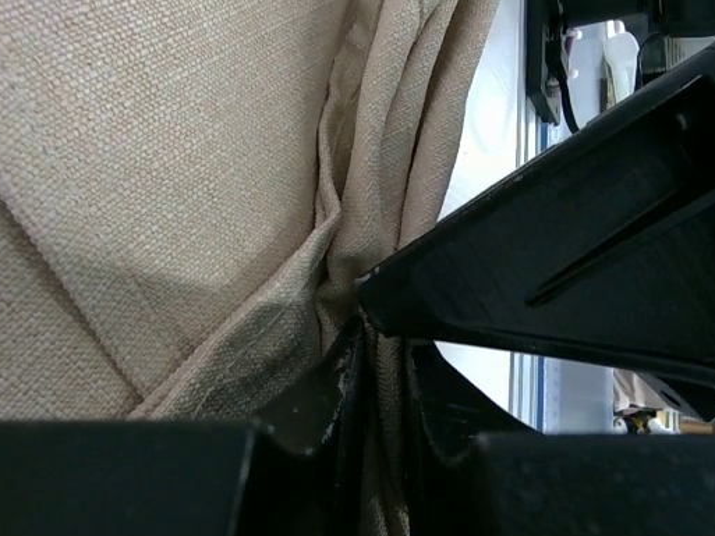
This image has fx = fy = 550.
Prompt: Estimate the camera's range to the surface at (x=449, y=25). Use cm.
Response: I'd estimate 14.1 cm.

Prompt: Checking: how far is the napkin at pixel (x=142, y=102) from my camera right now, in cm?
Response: Somewhere near 9.9 cm.

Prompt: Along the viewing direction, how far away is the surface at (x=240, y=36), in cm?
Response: About 12.0 cm.

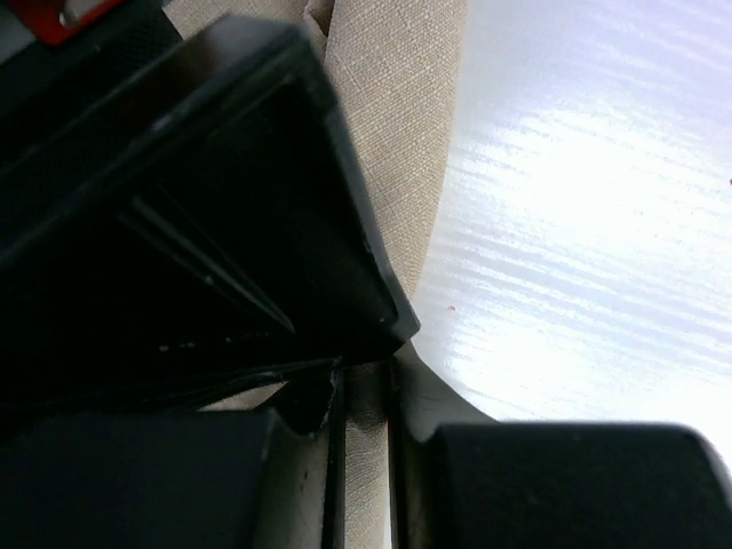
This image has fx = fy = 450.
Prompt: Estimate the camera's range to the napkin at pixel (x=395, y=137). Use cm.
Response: I'd estimate 12.2 cm.

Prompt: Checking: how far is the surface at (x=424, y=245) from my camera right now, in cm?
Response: Somewhere near 13.3 cm.

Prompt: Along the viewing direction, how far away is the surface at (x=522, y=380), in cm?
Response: About 15.4 cm.

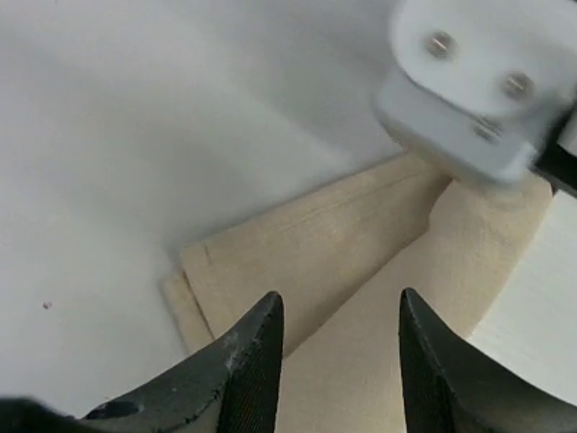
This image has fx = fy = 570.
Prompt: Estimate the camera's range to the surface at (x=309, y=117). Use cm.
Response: I'd estimate 27.6 cm.

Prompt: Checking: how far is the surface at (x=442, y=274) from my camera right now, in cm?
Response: Somewhere near 24.0 cm.

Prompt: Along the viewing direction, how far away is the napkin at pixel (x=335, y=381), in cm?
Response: About 23.1 cm.

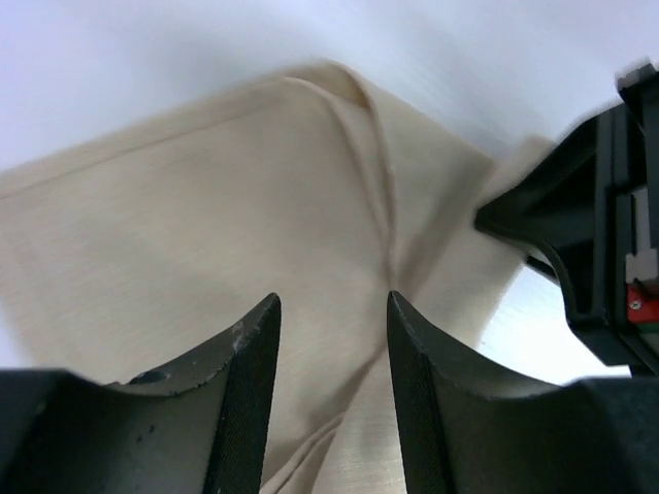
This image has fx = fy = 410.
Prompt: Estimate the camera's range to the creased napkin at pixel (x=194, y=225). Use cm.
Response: I'd estimate 19.4 cm.

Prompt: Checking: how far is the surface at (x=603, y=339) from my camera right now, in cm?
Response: Somewhere near 10.4 cm.

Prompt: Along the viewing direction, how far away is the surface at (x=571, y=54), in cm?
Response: About 24.0 cm.

